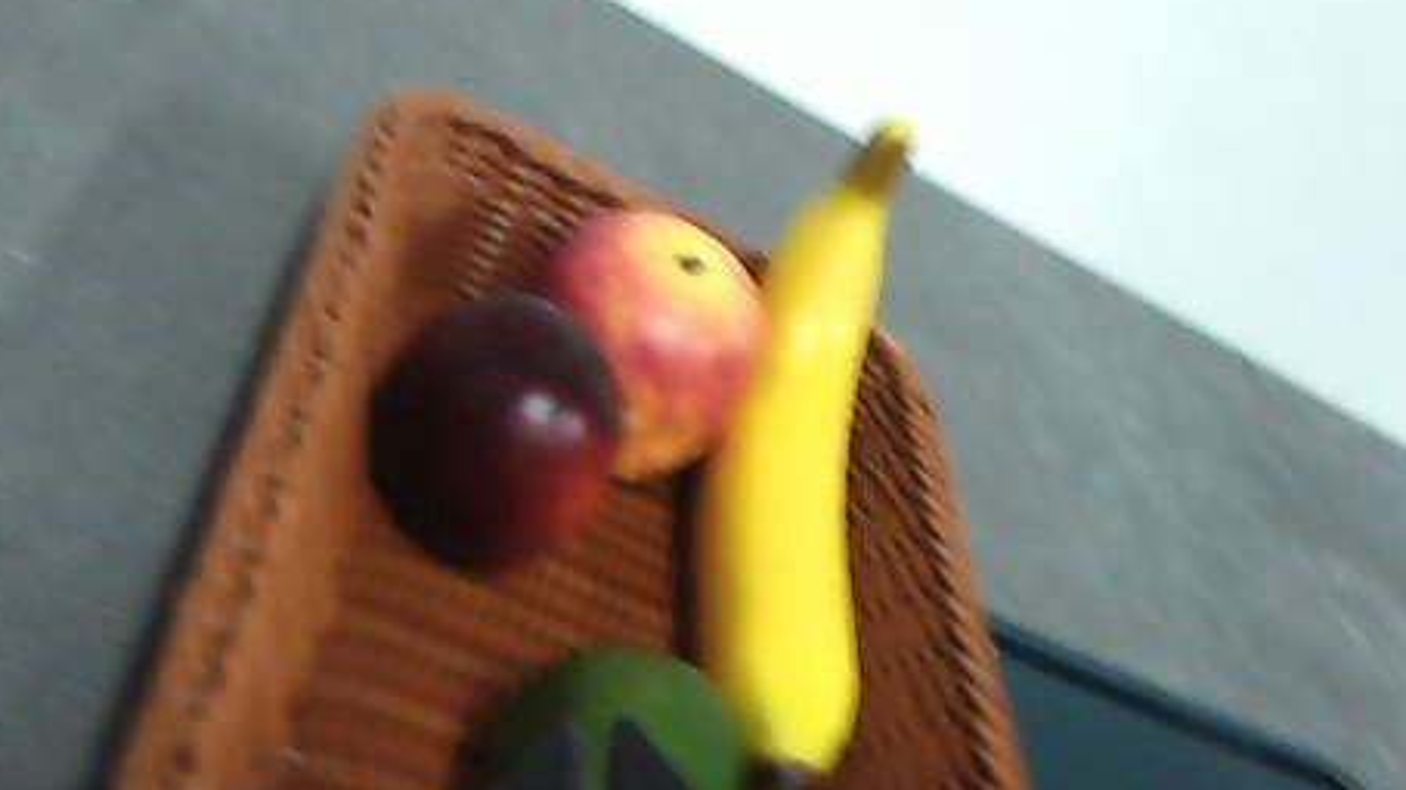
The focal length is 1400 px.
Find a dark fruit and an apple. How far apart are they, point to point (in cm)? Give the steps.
Dark fruit: at (493, 422), depth ≈ 32.8 cm
Apple: at (667, 298), depth ≈ 37.5 cm
Gap across the image ≈ 5.4 cm
Depth gap = 37.5 − 32.8 = 4.7 cm
Distance = √(gap across the image² + depth gap²) = √(5.4² + 4.7²) = 7.2 cm
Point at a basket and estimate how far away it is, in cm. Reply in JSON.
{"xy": [329, 670], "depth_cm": 31.8}
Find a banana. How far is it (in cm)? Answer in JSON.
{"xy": [775, 608], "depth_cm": 35.6}
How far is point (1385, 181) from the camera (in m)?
0.795
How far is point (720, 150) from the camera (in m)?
0.672
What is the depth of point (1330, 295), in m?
0.842
